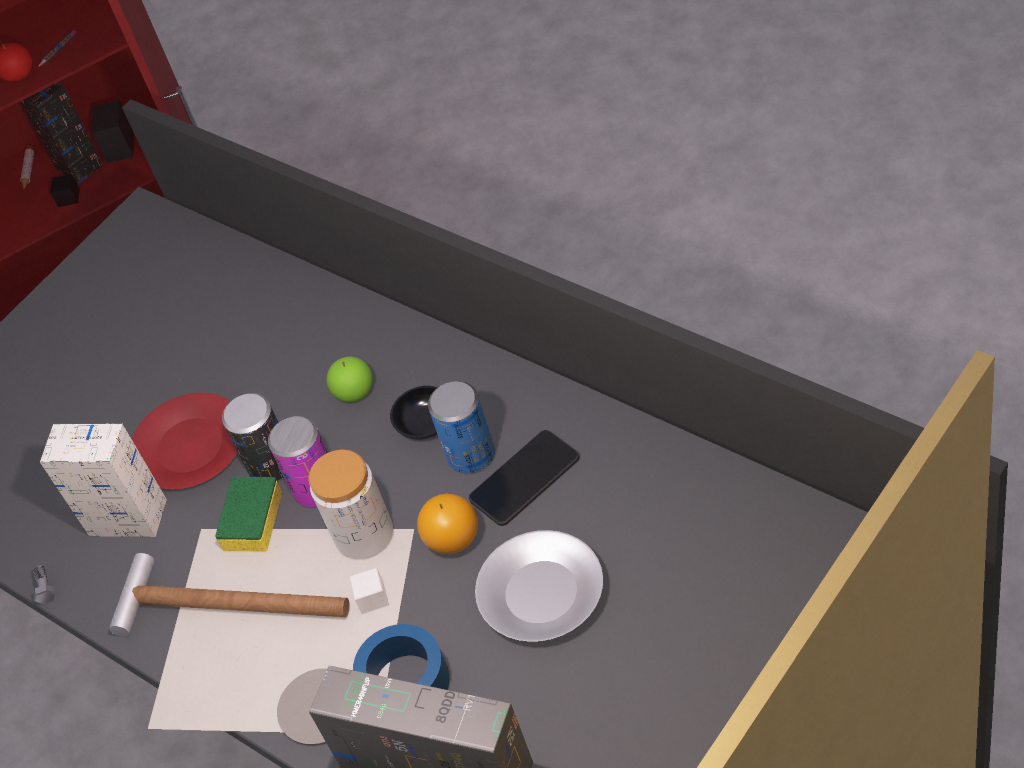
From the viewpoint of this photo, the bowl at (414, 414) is 2.4 meters away.
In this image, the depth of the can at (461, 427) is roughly 2.2 meters.
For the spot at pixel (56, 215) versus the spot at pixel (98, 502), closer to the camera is the spot at pixel (98, 502).
